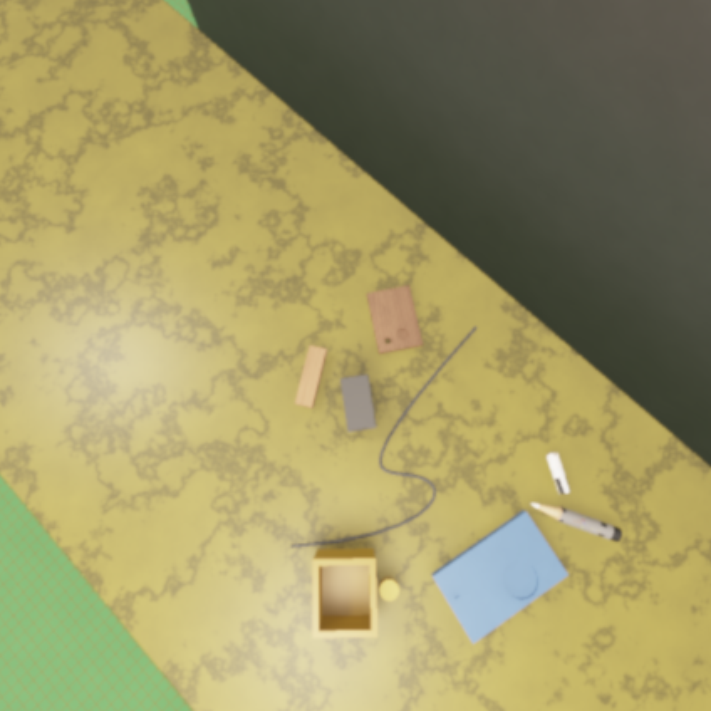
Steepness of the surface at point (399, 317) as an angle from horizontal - 0°
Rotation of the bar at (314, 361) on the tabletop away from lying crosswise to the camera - 77°
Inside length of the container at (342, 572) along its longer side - 67mm
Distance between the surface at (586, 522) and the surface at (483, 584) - 150mm
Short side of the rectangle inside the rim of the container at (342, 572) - 60mm
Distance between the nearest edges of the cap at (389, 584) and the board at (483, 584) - 44mm
